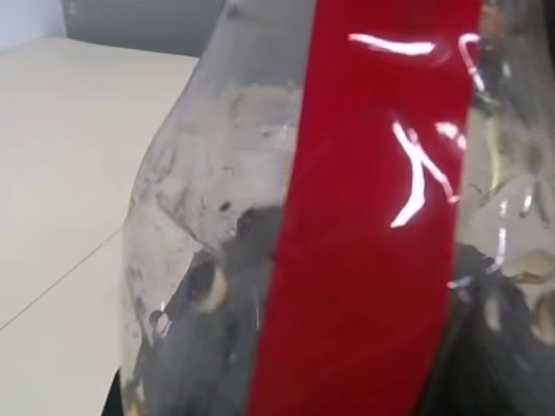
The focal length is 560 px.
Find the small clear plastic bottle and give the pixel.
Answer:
(380, 224)

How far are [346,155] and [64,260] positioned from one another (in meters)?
0.296

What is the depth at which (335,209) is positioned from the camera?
7.2 cm

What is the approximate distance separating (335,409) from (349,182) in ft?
0.104

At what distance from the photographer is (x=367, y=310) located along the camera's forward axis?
0.220 feet

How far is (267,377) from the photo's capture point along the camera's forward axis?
66 millimetres

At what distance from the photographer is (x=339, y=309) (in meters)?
0.067

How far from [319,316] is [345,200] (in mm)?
16

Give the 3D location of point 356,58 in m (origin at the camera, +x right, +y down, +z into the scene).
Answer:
(0.013, -0.024, 0.088)

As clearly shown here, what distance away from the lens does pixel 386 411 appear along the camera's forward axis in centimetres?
6.4

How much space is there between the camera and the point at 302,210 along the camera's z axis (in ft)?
0.240

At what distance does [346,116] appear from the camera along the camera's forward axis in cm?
8.7

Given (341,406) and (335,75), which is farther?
(335,75)

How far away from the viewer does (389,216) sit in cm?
7.1

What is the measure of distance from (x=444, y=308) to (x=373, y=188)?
20 mm

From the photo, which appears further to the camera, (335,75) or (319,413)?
(335,75)

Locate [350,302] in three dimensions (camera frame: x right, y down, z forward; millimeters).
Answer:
(9, 12, 67)
